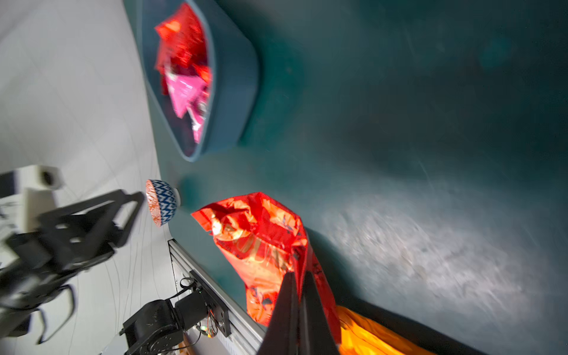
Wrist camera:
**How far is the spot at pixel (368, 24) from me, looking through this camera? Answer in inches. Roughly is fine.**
~6 inches

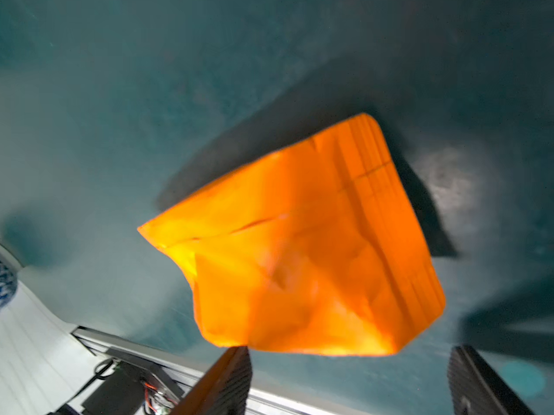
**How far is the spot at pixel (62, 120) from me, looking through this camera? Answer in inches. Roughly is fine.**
~6 inches

